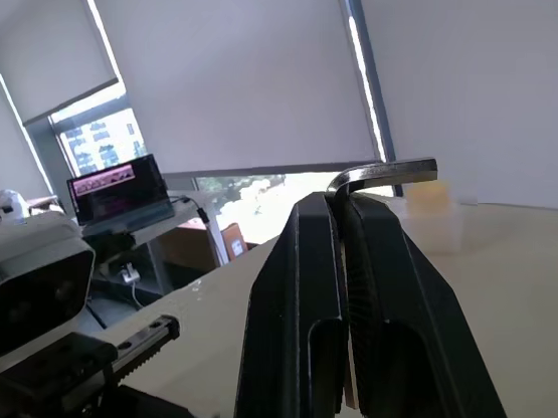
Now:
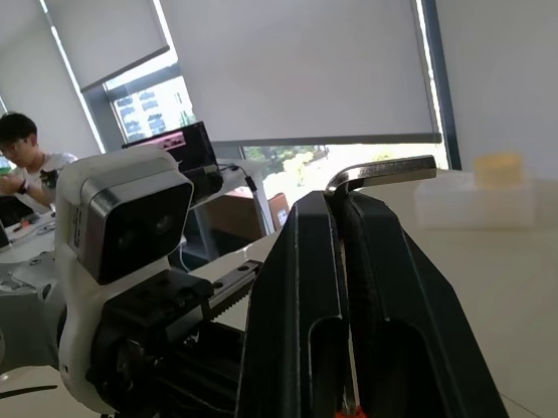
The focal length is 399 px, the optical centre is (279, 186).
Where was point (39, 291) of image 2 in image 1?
out of view
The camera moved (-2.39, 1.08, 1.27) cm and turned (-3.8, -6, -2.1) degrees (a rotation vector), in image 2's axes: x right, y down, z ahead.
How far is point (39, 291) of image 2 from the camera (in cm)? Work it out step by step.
Same point in image 1: out of view, so can't triangulate
Estimated depth ≈ 19.3 cm
